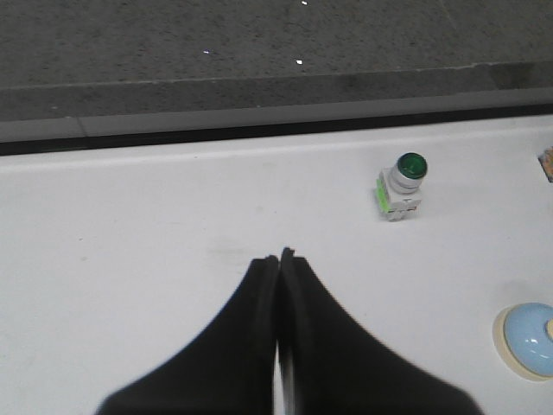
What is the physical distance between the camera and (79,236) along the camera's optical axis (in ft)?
1.256

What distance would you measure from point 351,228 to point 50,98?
289mm

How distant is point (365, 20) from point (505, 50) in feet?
0.453

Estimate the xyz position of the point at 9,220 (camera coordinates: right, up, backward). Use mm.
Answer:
(-241, -29, -384)

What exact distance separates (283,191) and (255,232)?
0.053 meters

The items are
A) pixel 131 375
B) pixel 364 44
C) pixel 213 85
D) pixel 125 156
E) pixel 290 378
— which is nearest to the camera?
pixel 290 378

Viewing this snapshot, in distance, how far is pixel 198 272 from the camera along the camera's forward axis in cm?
37.6

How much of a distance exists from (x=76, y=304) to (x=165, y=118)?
7.27 inches

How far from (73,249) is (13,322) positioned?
7.1 centimetres

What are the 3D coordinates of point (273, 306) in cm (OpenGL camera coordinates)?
(-0.1, -2.7, -9.6)

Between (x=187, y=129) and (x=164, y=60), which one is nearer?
(x=164, y=60)

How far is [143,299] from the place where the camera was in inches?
14.18

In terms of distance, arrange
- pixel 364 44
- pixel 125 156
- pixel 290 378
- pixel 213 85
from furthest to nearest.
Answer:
pixel 125 156, pixel 364 44, pixel 213 85, pixel 290 378

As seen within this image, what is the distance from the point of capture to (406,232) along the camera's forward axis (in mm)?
415

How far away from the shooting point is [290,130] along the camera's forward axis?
467 mm

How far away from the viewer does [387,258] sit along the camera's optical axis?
400 millimetres

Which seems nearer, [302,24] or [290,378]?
[290,378]

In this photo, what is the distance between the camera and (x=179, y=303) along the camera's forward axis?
1.185 ft

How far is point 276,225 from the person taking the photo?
0.407 m

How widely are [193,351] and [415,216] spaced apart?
386mm

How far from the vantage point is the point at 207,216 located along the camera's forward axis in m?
0.405

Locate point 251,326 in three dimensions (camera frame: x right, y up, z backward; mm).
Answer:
(-5, -26, -79)
